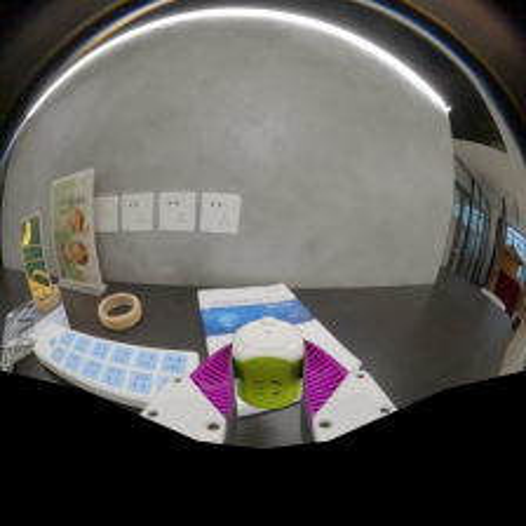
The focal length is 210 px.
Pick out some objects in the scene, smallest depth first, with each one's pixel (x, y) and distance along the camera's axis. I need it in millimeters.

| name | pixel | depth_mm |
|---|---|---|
| beige tape roll | [130, 320] | 316 |
| white wall socket | [104, 207] | 383 |
| blue and white book | [224, 311] | 389 |
| white wall socket | [137, 210] | 407 |
| white wall socket | [177, 210] | 428 |
| white wall socket | [219, 212] | 449 |

